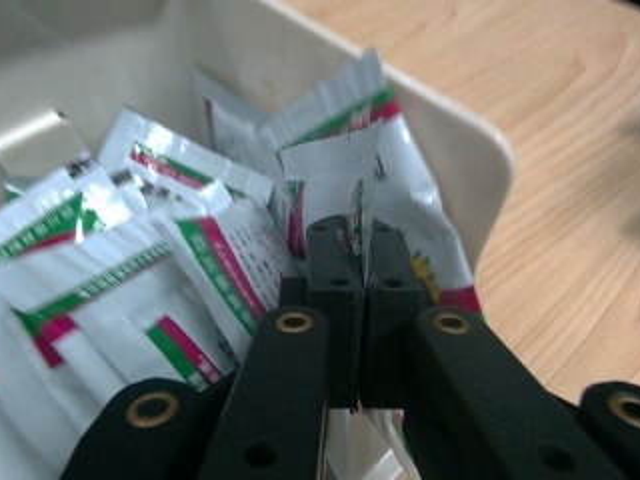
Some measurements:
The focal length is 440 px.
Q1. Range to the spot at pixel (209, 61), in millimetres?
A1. 151

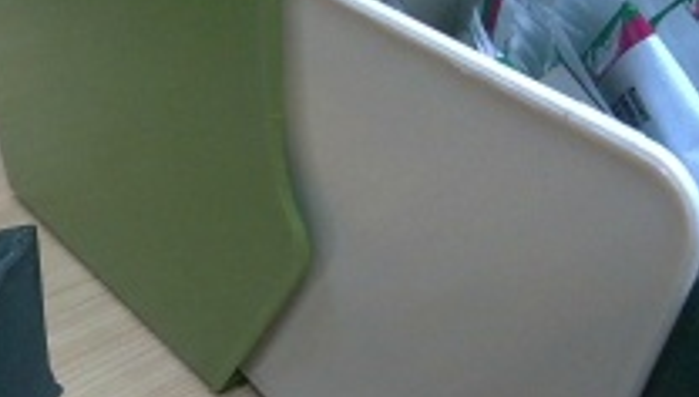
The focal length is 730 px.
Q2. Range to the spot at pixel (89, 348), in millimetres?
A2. 194

